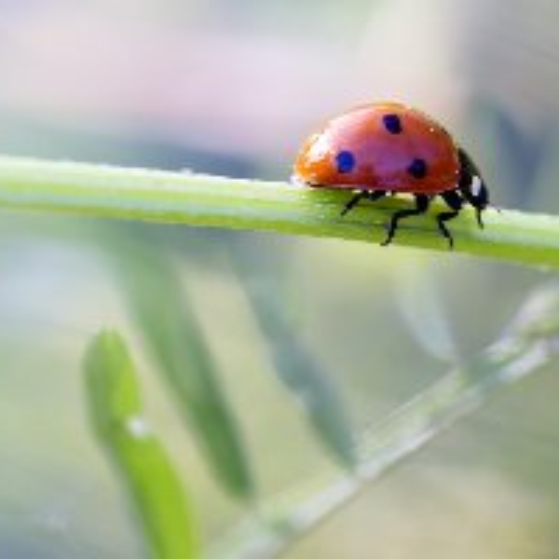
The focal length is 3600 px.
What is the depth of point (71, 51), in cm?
18.4
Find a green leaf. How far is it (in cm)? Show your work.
Position in the image: (183, 359)
Opposite edges: (129, 238), (244, 498)
Size in pixels = √((244 − 129)² + (498 − 238)²) = 284 px
Real size ≈ 1.0 cm
Depth = focal length × real size / size in pixels = 3600 × 1.0 / 284 = 12.7 cm
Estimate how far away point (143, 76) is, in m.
0.184
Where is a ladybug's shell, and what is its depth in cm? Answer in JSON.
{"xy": [381, 152], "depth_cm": 13.9}
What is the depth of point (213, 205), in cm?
11.9
